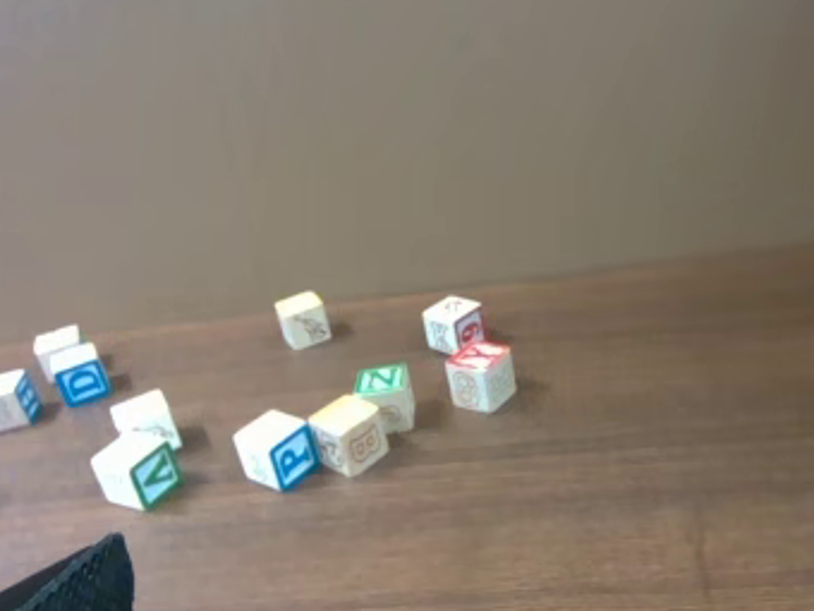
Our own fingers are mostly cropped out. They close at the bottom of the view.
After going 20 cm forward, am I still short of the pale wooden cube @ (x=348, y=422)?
Yep.
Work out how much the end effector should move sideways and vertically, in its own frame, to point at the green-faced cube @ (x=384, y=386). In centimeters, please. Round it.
7 to the left, 16 down
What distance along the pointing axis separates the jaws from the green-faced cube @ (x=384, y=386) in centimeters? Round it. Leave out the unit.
32
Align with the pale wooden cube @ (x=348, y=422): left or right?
left
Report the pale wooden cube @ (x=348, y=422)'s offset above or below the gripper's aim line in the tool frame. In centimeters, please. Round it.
17 down
